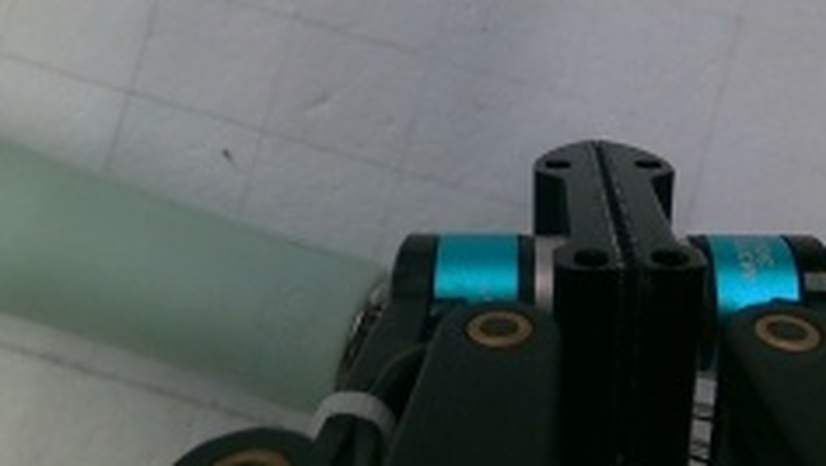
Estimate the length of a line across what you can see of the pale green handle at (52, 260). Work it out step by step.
True size ≈ 2.4 cm
Edge pixels: (34, 319), (80, 172)
Size in pixels = √((80 - 34)² + (319 - 172)²) = 154 px
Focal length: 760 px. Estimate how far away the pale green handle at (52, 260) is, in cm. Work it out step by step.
Depth = focal length · true size / size in pixels = 760 · 2.4 / 154 = 11.8 cm
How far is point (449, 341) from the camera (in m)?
0.065
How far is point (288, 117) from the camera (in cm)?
12.3
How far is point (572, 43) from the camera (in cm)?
12.3
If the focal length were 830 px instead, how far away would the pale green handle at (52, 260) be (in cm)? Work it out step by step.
Depth = focal length · true size / size in pixels = 830 · 2.4 / 154 = 12.9 cm
